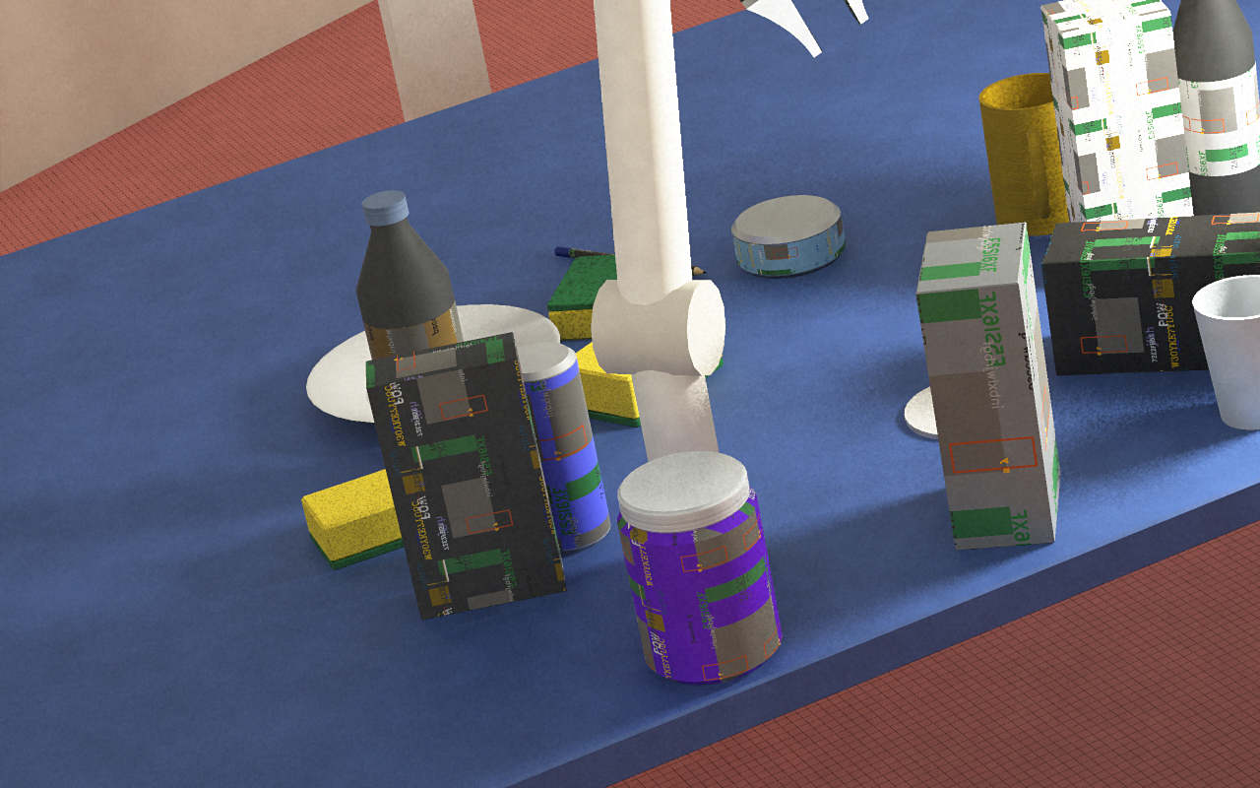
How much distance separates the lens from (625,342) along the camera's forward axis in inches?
79.67

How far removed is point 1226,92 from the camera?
2401 mm

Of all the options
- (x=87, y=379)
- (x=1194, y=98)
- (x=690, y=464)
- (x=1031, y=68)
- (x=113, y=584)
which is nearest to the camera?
(x=690, y=464)

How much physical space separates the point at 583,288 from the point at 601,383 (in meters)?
0.175

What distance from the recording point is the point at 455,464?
2078mm

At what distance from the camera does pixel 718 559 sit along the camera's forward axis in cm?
194.6

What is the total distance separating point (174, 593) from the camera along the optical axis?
2.219 metres

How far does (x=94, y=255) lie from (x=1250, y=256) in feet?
3.494

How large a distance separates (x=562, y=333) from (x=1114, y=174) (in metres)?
0.430

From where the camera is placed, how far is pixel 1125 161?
235.2 cm

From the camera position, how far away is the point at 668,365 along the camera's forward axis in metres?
2.022

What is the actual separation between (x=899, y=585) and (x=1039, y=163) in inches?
19.39

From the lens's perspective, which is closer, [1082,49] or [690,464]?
[690,464]

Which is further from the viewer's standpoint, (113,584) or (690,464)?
(113,584)

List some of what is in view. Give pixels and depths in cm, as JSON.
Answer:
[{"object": "box", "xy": [989, 386], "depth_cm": 202.3}]

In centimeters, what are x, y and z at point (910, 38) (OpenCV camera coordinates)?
(24.9, -31.6, 292.1)

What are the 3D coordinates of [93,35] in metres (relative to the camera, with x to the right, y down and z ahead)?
(-0.874, -0.582, 5.340)

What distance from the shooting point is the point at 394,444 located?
6.786 ft
